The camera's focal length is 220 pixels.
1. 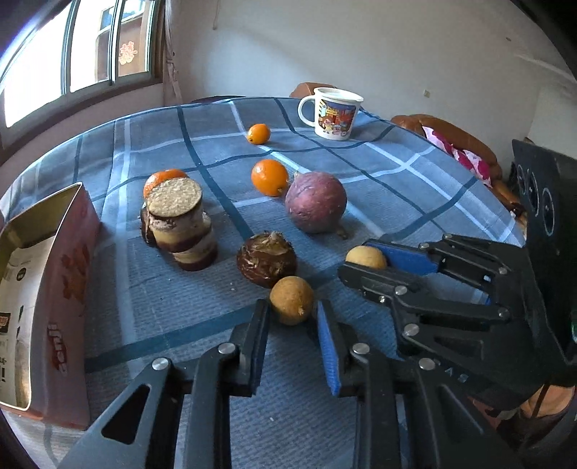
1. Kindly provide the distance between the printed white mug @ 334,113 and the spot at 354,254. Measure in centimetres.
about 32.9 cm
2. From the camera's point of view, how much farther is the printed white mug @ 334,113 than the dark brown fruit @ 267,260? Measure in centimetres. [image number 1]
about 21.8 cm
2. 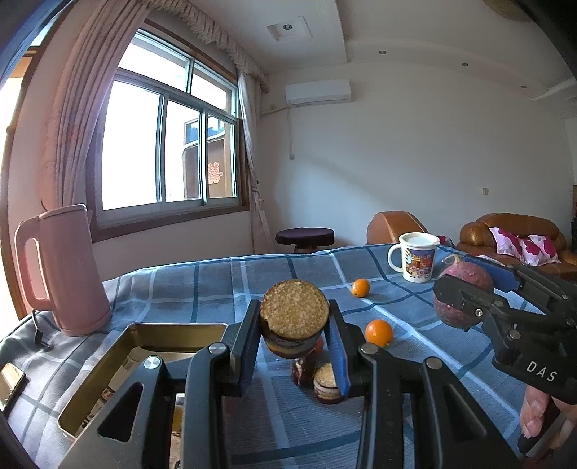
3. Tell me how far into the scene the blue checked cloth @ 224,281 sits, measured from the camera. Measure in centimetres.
about 43.6 cm
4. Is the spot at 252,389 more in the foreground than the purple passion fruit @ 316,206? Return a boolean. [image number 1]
true
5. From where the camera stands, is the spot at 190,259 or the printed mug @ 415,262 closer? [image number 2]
the printed mug @ 415,262
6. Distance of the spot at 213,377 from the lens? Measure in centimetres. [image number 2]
about 6.2 cm
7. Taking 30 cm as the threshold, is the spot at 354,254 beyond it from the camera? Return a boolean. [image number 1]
false
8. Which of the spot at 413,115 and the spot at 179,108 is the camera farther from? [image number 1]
the spot at 413,115
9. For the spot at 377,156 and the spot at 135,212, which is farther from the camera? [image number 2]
the spot at 377,156
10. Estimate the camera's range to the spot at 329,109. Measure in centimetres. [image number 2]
about 227.7 cm
